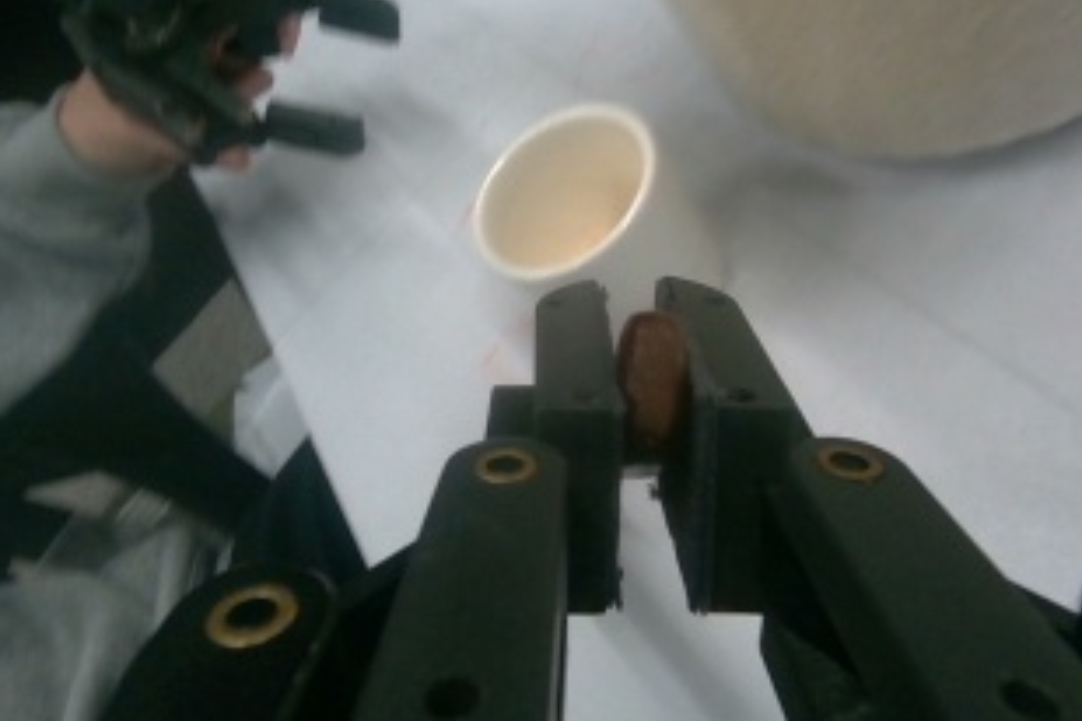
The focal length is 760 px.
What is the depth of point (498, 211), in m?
0.25
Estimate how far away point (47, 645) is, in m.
0.41
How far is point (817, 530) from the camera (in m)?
0.06
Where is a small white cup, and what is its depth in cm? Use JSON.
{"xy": [586, 215], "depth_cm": 27.9}
